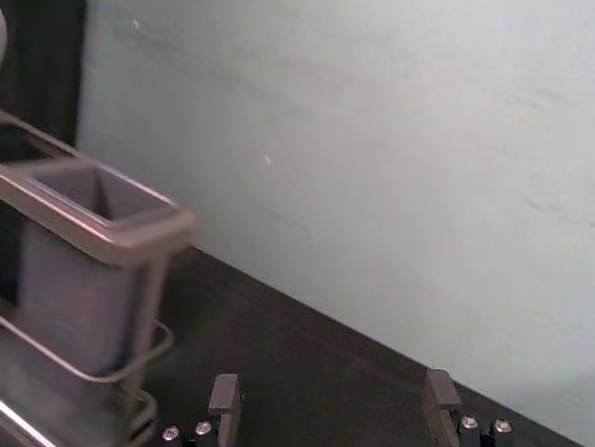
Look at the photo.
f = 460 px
- viewer distance to point (113, 217): 10.7 inches
- point (202, 213) camera depth: 35.6 inches
- point (24, 2) z-depth: 31.4 inches
- point (396, 405) range from camera: 16.3 inches
- point (474, 62) vs point (315, 352) farther: point (474, 62)
- point (356, 401) depth (from camera): 16.0 inches
